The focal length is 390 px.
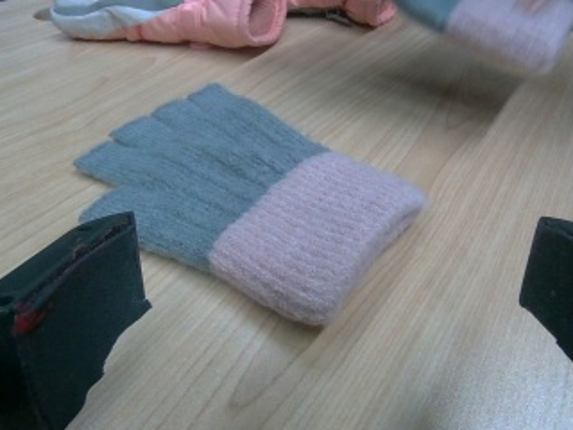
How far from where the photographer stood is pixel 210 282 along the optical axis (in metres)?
0.151

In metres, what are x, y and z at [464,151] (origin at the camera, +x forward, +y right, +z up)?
(0.207, 0.096, 0.034)

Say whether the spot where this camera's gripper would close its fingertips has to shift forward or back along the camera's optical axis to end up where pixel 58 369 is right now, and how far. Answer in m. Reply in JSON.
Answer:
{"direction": "back", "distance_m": 0.048}

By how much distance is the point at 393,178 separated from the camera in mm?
166

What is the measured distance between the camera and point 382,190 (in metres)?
0.157

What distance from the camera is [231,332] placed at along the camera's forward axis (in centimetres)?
13.5

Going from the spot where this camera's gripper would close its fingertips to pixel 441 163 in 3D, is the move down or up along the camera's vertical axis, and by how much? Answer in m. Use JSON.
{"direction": "up", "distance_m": 0.034}

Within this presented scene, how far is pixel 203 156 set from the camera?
191 mm

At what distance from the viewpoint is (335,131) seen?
22.3 cm

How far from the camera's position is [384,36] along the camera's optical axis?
32.5 cm

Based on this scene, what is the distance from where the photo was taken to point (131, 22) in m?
0.306

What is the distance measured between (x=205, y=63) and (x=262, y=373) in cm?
24.2

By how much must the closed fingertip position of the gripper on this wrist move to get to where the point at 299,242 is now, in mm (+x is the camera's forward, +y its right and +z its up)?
(28, -7, -2)

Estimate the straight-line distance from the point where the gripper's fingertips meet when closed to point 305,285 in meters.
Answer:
0.025

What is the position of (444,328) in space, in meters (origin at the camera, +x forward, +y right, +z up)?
(0.133, 0.055, -0.040)

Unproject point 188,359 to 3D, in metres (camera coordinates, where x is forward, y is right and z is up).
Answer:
(0.129, -0.032, -0.048)

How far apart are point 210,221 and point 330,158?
0.198 feet

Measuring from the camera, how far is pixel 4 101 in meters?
0.259

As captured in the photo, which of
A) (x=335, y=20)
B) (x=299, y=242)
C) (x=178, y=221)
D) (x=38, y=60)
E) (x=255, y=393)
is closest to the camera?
(x=255, y=393)

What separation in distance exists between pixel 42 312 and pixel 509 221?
0.175 metres

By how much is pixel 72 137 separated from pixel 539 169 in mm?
256

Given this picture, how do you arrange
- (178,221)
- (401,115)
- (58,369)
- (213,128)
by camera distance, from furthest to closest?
(401,115) → (213,128) → (178,221) → (58,369)

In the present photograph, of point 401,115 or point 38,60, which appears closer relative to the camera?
point 401,115

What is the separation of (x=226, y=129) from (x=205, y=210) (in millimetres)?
61

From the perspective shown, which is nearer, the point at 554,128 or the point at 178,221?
the point at 178,221

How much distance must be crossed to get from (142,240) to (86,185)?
5.8 cm

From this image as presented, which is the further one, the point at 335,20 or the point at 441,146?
the point at 335,20
